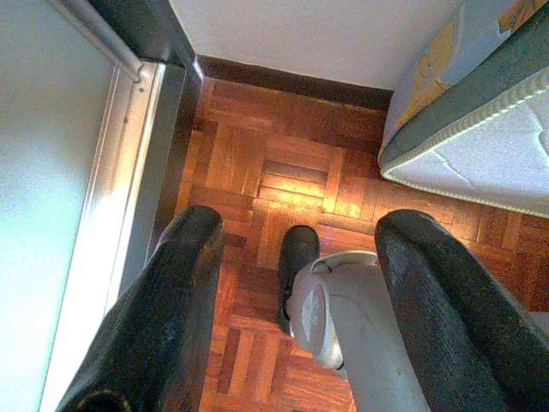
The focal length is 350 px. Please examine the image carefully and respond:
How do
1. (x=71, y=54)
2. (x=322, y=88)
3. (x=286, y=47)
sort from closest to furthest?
(x=71, y=54) < (x=286, y=47) < (x=322, y=88)

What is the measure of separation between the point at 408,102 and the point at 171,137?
36.4 centimetres

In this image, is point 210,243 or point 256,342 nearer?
point 210,243

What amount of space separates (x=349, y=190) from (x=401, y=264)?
0.577 metres

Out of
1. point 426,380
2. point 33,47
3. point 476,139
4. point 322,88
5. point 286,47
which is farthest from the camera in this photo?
point 322,88

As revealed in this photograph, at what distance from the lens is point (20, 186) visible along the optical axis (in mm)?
381

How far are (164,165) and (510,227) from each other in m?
0.634

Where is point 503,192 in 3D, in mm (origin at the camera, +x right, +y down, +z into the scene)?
(337, -20, 517)

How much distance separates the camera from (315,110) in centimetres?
65.6

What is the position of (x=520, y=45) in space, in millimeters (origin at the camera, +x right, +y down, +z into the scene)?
(161, -107, 230)

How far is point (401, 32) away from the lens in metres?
0.408

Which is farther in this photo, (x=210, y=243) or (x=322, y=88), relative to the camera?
(x=322, y=88)

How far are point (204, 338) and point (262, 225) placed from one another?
575mm

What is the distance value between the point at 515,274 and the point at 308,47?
55.2 centimetres

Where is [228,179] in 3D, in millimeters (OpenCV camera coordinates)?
(-92, -49, 658)

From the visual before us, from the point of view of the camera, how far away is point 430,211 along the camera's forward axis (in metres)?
0.649

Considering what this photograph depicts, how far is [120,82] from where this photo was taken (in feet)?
1.708

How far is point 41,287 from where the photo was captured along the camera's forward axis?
18.22 inches

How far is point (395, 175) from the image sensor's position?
0.585 m

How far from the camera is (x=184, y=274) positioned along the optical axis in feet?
0.221

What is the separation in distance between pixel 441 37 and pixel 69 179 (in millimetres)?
489

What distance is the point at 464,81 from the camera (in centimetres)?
30.3

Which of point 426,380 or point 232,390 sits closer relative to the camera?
point 426,380
